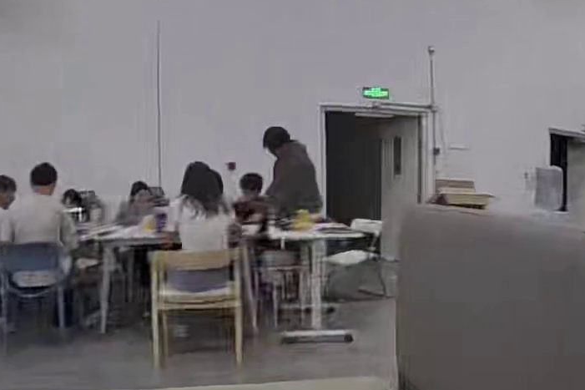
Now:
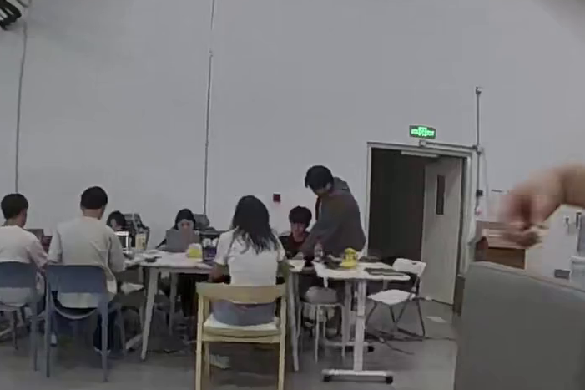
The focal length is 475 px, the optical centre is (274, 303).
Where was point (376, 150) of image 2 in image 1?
[330, 113]
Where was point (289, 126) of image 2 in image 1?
[241, 91]
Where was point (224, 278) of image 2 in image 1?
[175, 245]
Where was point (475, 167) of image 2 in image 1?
[430, 126]
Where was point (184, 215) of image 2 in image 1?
[138, 188]
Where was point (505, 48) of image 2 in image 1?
[456, 7]
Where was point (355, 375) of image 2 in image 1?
[313, 335]
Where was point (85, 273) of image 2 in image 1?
[38, 250]
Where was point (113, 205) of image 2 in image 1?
[67, 183]
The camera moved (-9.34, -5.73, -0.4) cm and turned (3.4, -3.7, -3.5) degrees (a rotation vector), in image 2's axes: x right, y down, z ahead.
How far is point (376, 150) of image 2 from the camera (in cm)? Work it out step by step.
In image 1: (330, 113)
Lens distortion: too large to triangulate
Depth by eye ≈ 618.3 cm
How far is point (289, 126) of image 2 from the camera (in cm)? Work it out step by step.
In image 1: (241, 91)
Lens distortion: too large to triangulate
Depth by eye ≈ 577.3 cm
